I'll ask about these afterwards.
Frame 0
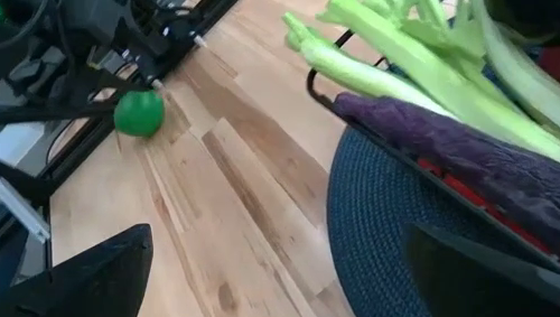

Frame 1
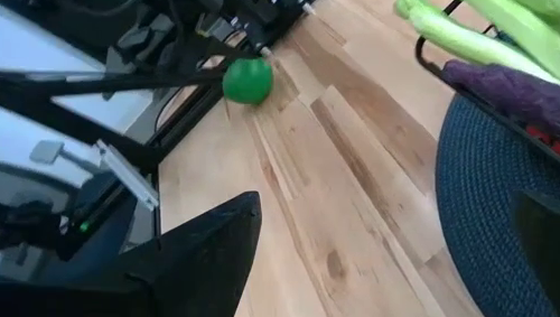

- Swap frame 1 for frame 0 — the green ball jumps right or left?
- left
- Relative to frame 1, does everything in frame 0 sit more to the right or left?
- left
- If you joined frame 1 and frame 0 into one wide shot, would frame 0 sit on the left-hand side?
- no
